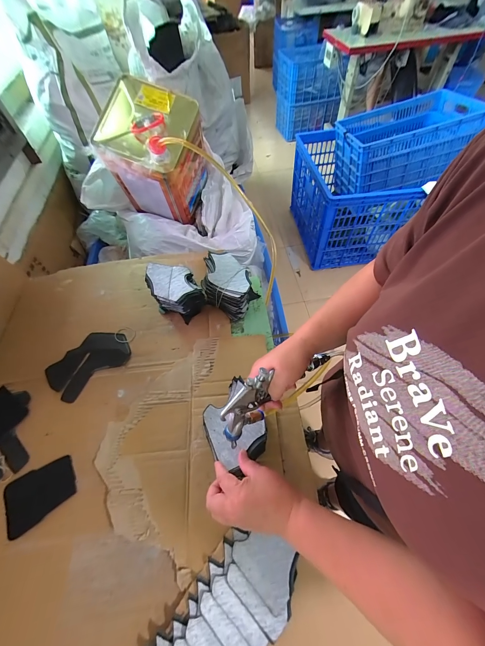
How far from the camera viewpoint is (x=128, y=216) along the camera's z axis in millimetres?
964

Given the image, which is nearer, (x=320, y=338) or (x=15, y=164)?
(x=320, y=338)

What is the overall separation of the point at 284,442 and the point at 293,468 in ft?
0.156

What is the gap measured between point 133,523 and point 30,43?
1.224 m

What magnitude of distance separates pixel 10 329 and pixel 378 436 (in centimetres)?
89.2

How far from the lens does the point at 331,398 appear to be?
1.535ft

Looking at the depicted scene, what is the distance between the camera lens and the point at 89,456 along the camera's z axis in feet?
1.715

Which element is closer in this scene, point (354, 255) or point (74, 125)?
point (74, 125)

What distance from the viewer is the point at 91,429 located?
21.70 inches

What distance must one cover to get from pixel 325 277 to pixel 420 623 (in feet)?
5.357

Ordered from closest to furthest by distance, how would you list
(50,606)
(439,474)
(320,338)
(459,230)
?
1. (439,474)
2. (459,230)
3. (320,338)
4. (50,606)

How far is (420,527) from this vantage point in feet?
0.642

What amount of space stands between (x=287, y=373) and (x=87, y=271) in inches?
28.90

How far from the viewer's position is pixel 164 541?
446mm

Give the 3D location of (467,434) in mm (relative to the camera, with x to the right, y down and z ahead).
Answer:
(157, 78, 182)

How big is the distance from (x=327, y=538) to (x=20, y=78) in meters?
1.721

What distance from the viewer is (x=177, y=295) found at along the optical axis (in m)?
0.612

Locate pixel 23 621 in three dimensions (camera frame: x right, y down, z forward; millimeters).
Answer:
(-348, 476, 414)

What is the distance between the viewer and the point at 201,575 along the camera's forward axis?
419mm

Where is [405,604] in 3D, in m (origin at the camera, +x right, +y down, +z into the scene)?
(0.157, 0.273, 0.252)

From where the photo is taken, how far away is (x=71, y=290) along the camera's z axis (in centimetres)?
76.1

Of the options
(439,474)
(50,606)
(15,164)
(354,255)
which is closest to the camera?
(439,474)

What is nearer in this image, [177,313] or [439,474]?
[439,474]
